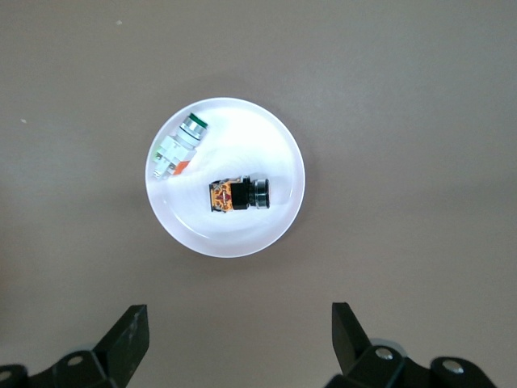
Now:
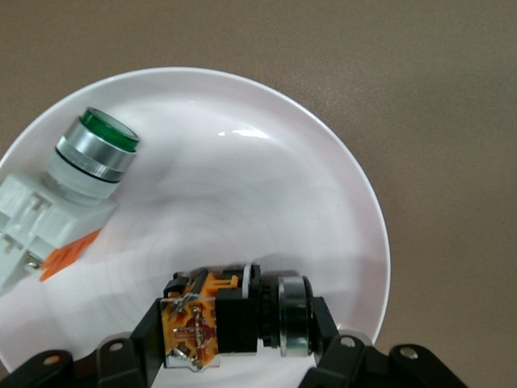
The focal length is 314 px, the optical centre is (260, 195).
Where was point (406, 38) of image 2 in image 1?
[315, 85]
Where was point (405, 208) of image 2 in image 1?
[316, 156]
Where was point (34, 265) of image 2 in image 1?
[172, 167]
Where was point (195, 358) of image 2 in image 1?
[223, 208]
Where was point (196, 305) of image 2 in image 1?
[223, 187]
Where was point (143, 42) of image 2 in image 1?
[210, 86]
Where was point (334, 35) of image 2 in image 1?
[285, 84]
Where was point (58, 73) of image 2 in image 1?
[177, 98]
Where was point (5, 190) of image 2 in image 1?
[165, 140]
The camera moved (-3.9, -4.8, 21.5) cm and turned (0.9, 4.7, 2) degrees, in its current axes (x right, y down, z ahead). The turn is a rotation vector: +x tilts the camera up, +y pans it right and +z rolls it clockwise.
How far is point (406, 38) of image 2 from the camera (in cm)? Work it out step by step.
Same point in image 1: (315, 85)
Lens distortion: small
With the camera's turn undone = (315, 85) rotated by (-0.9, -4.7, -2) degrees = (285, 90)
Disparity in x = 285 - 406 = -121 px
Pixels from centre = 285 - 260 = 25 px
Depth = (focal length * move right - pixels from centre * move ahead) / disparity = (314 * (-3.9) - 25 * 21.5) / (-121) = (-1224.6 - 537.5) / (-121) = -1762.1 / (-121) = 14.6 cm
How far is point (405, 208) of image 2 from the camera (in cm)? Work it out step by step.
Same point in image 1: (316, 156)
Lens distortion: small
With the camera's turn undone = (316, 156) rotated by (-0.9, -4.7, -2) degrees = (288, 160)
Disparity in x = 288 - 405 = -117 px
Pixels from centre = 288 - 260 = 28 px
Depth = (focal length * move right - pixels from centre * move ahead) / disparity = (314 * (-3.9) - 28 * 21.5) / (-117) = (-1224.6 - 602) / (-117) = -1826.6 / (-117) = 15.6 cm
